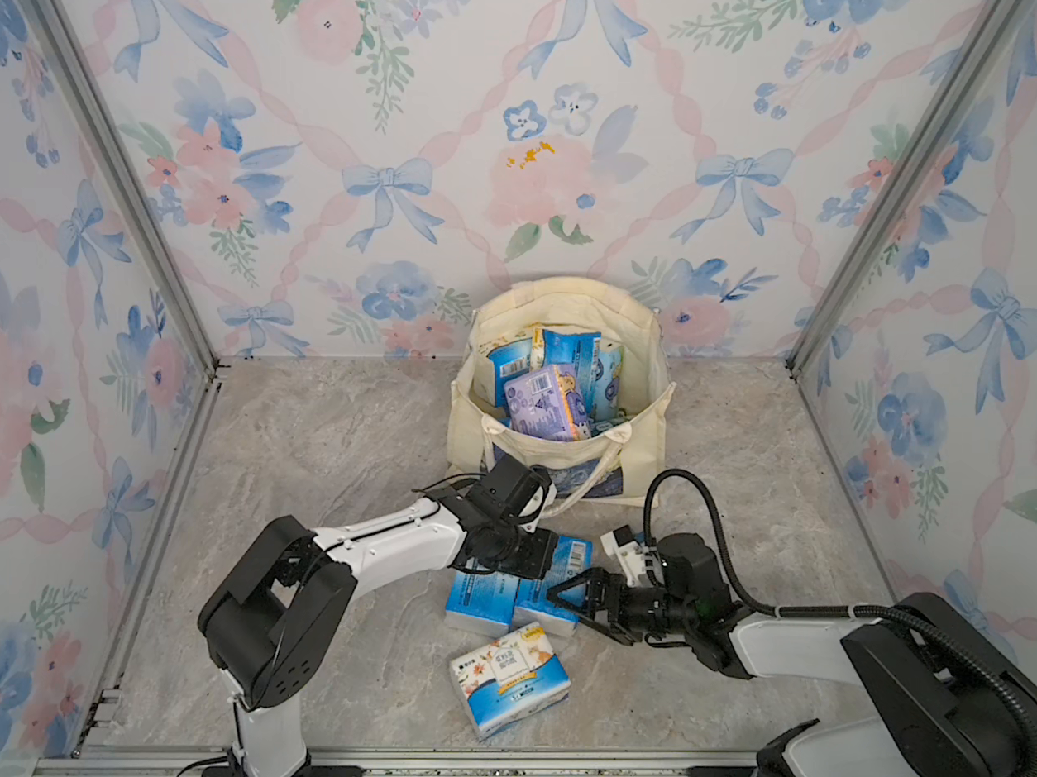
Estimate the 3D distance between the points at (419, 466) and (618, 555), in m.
0.386
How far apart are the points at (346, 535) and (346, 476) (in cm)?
53.4
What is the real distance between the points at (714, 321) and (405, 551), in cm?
89.0
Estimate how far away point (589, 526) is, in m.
1.001
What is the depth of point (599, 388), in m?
0.986
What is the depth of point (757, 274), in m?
1.122
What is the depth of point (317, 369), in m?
1.226
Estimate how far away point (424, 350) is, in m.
1.261
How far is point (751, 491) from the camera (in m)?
1.050
